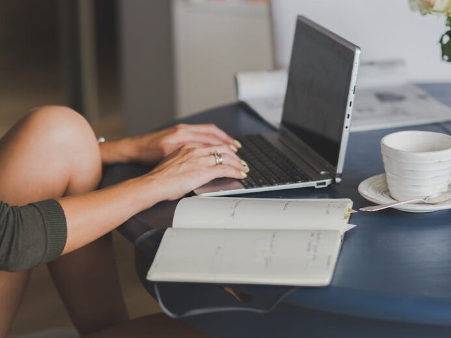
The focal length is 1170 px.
Let me know the length of the notebook page near 247,257. -> 0.20 metres
Is it the newspaper near 365,103 or the white ceramic cup near 422,162 that's farther from the camera? -> the newspaper
